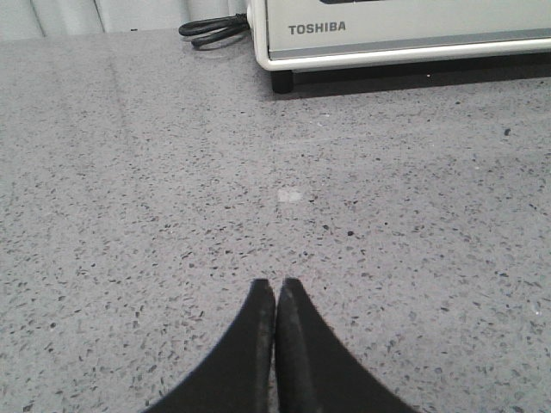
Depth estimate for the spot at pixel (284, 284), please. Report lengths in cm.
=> around 10.8 cm
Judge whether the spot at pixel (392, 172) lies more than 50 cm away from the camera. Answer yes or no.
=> no
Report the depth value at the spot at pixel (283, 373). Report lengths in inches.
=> around 3.5 in
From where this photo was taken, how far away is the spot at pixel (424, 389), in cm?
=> around 13.9 cm
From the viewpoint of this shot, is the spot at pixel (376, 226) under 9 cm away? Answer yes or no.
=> no
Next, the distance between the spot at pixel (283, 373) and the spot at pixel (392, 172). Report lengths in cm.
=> around 17.3 cm
